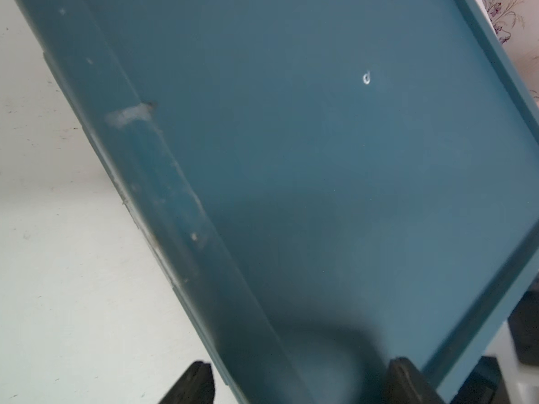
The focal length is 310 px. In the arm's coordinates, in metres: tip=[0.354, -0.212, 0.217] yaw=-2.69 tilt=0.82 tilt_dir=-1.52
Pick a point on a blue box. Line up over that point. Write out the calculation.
Blue box: at (318, 122)
Where the gripper would land: (302, 373)
Error right in the image ≈ 0.005 m
Error up in the image ≈ 0.079 m
Image right, in the arm's axes = (cos(yaw), sin(yaw)) = (cos(-2.69), sin(-2.69)) = (-0.900, -0.436)
Image up, in the arm's axes = (-sin(yaw), cos(yaw)) = (0.436, -0.900)
Move = error right * image right + error up * image up = 0.005 * (-0.900, -0.436) + 0.079 * (0.436, -0.900) = (0.030, -0.073) m
Target = tip + move = (0.354, -0.212) + (0.030, -0.073) = (0.384, -0.285) m
Distance to move = sqrt(0.030^2 + (-0.073)^2) = 0.079 m
Lined up to begin with (within 0.02 m)? 0.079 >= 0.02, so no
